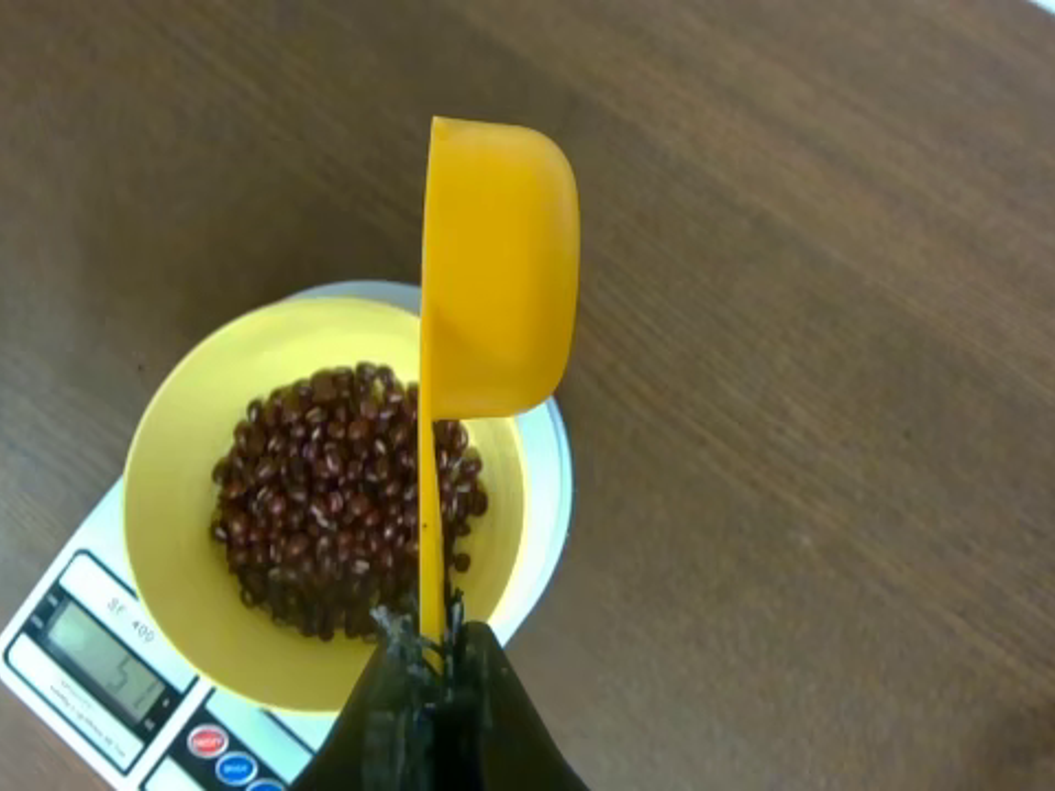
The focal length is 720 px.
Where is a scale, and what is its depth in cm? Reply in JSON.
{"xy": [165, 734], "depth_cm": 26.1}
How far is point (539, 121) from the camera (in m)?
0.31
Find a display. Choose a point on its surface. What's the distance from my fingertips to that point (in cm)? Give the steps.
Where the fingertips would meet: pixel (449, 656), depth ~ 9.5 cm
Display: pixel (84, 640), depth ~ 26.9 cm
Forward = object depth - fingertip depth = 26.9 - 9.5 = 17.4 cm
Right of the fingertips ~ -13.9 cm
Down from the fingertips ~ 5.8 cm
Straight-line distance = sqrt(forward**2 + right**2 + down**2) = sqrt(17.4**2 + (-13.9)**2 + 5.8**2) = 23.0 cm
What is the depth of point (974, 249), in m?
0.29
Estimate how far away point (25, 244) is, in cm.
31.9
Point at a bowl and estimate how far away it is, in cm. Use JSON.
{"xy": [289, 671], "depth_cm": 21.5}
